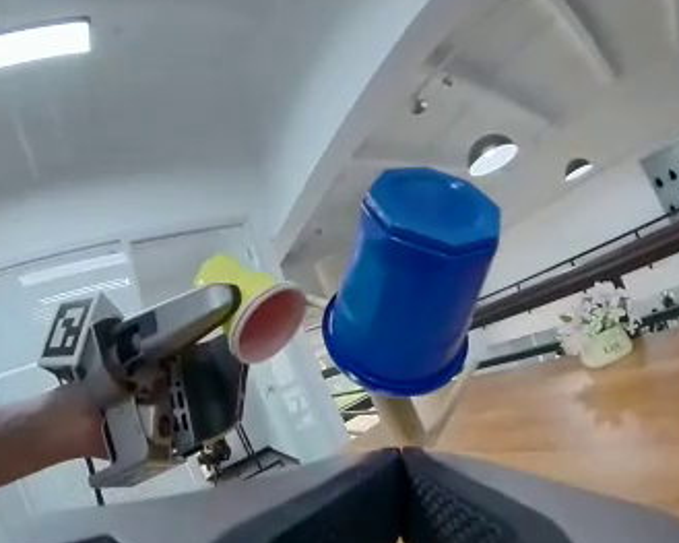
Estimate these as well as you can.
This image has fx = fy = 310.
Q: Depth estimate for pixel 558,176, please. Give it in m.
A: Around 5.46 m
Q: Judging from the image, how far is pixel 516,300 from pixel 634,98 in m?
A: Around 6.32 m
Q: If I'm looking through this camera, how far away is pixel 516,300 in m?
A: Around 1.01 m
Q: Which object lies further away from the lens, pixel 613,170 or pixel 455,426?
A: Pixel 613,170
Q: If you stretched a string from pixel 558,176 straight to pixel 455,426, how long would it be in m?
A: Around 6.86 m
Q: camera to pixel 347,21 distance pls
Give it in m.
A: Around 1.51 m
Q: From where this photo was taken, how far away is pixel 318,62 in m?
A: Around 1.80 m
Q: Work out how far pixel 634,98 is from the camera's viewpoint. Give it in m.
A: Around 3.75 m
